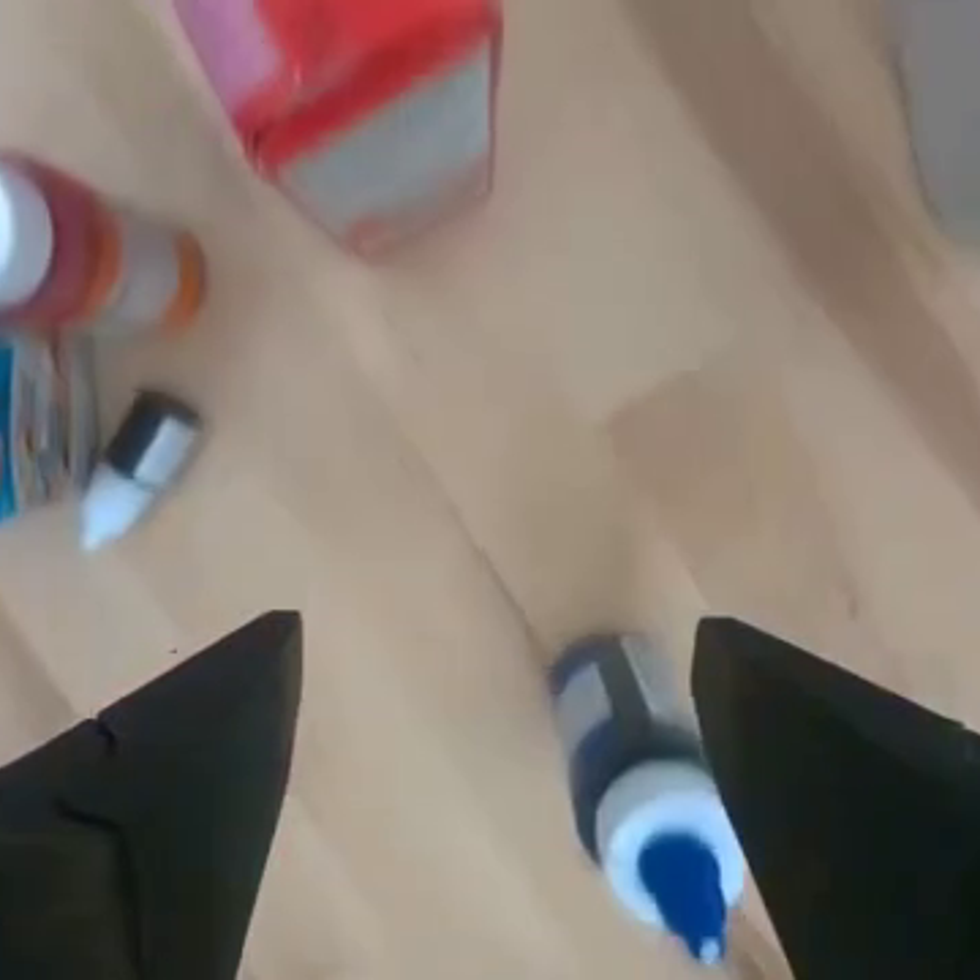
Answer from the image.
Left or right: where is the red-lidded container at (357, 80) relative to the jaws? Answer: Left
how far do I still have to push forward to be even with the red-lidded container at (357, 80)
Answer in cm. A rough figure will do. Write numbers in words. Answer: Four centimetres
